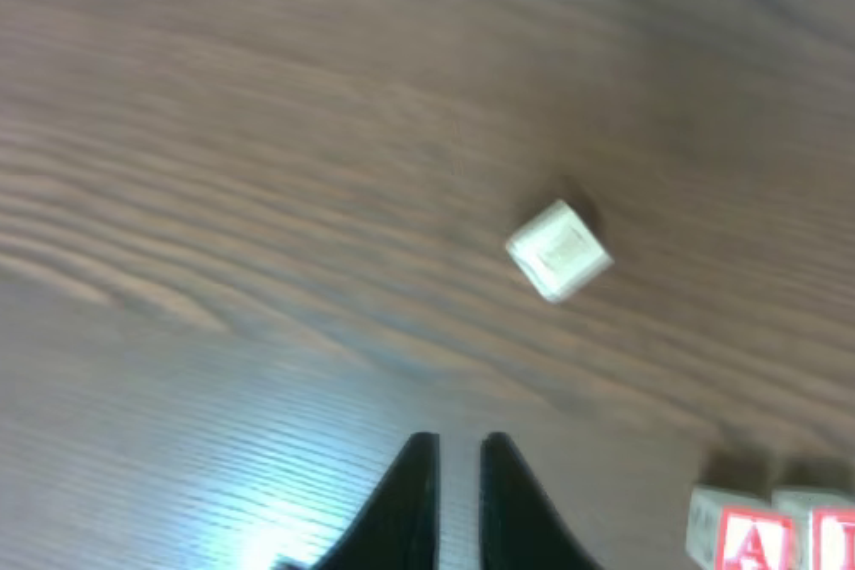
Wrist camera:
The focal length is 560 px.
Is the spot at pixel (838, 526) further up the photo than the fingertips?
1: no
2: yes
1: no
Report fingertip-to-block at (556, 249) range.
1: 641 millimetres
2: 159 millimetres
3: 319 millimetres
2: 159 millimetres
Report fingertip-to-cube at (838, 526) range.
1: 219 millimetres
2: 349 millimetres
1: 219 millimetres
